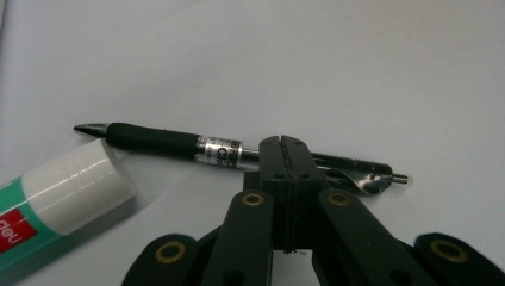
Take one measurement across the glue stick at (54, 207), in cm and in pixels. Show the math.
True size ≈ 2.4 cm
Edge pixels: (34, 169), (69, 233)
Size in pixels = √((69 - 34)² + (233 - 169)²) = 73 px
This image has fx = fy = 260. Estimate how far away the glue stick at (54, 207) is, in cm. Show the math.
Depth = focal length × true size / size in pixels = 260 × 2.4 / 73 = 8.5 cm
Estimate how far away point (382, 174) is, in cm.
10.9
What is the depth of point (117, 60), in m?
0.141
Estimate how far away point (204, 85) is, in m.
0.138
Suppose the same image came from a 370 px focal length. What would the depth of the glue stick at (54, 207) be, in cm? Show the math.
Depth = focal length × true size / size in pixels = 370 × 2.4 / 73 = 12.2 cm
